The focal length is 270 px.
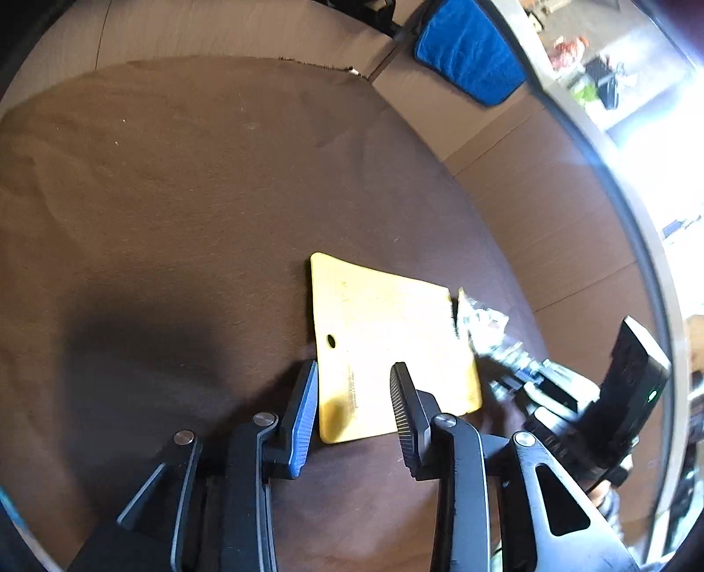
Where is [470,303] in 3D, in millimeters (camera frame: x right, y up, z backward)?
(103, -5, -224)

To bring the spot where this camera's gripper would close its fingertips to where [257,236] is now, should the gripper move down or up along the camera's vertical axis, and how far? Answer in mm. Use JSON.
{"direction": "up", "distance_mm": 67}

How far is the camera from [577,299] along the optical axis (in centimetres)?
50.6

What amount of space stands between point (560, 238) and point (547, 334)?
0.263m

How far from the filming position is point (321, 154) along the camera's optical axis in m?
0.191

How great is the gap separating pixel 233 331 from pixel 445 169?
0.353 metres

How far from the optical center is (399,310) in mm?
173

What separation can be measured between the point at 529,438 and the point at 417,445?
37 mm

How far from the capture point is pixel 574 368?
21.26 inches

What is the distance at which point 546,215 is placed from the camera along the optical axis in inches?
20.66

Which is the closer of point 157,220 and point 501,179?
point 157,220

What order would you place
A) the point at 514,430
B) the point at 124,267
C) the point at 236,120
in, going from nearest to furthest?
1. the point at 124,267
2. the point at 236,120
3. the point at 514,430

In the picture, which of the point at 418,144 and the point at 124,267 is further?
the point at 418,144

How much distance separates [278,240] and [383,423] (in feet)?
0.374

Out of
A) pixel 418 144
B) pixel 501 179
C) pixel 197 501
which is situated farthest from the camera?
pixel 501 179

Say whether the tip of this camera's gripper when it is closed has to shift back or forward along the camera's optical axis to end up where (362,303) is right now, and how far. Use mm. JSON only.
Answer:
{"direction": "forward", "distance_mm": 26}

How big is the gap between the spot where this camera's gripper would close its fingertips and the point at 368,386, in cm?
1.7

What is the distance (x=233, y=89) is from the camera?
6.52 inches

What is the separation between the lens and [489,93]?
42.2cm

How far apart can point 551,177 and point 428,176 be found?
0.472 metres

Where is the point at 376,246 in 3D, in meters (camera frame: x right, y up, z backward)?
(0.016, 0.035, -0.184)

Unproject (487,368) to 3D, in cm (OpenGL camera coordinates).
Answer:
(10.9, -5.8, -19.5)

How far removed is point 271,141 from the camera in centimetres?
16.6

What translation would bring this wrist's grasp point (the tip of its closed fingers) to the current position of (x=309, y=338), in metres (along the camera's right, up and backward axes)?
(-0.021, 0.015, 0.000)

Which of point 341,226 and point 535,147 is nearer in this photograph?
point 341,226

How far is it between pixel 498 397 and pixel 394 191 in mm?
209

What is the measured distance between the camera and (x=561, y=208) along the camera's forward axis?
19.27 inches
